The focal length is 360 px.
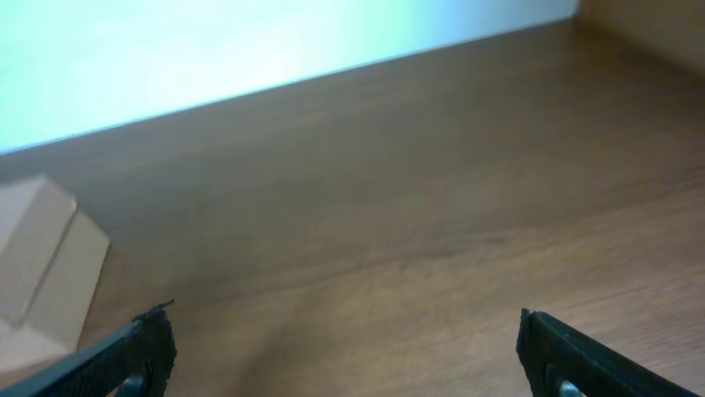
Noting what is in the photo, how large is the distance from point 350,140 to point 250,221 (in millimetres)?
171

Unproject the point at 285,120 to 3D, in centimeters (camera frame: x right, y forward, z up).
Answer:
(-9.5, 53.6, 11.4)

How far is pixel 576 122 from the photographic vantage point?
439 millimetres

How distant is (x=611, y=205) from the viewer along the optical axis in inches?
13.57

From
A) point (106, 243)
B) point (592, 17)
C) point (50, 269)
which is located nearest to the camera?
point (50, 269)

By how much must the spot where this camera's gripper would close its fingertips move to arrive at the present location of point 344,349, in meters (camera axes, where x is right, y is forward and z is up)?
(-0.004, 0.190, -0.086)

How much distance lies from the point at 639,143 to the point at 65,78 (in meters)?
0.78

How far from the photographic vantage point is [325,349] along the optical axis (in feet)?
0.94

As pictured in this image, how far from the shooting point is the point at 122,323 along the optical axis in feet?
1.08

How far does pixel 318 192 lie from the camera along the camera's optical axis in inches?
16.36

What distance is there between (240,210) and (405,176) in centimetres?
19.4

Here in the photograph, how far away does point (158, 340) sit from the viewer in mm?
87

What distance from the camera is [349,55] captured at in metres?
0.62

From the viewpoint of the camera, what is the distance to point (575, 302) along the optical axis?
283mm

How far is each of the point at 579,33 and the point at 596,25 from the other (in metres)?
0.04

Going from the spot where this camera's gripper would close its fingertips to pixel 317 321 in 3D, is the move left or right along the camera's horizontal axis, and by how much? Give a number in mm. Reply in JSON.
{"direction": "left", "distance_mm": 27}

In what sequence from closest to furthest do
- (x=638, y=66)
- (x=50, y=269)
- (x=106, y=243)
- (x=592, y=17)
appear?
(x=50, y=269), (x=106, y=243), (x=638, y=66), (x=592, y=17)

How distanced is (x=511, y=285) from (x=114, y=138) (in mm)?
610

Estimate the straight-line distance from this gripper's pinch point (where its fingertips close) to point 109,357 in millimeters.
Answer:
53

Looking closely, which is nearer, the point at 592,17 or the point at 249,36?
the point at 249,36

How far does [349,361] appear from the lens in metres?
0.28

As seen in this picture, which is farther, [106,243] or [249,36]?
[249,36]

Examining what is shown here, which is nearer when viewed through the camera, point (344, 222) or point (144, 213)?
point (344, 222)

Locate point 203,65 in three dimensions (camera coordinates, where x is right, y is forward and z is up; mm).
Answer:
(-234, 571, 211)

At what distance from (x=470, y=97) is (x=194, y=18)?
42.0 cm

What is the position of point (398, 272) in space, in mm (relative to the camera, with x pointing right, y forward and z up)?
(45, 326, -69)

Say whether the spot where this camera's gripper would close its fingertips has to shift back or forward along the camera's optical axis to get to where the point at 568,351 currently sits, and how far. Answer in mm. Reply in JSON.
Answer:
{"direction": "back", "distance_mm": 20}
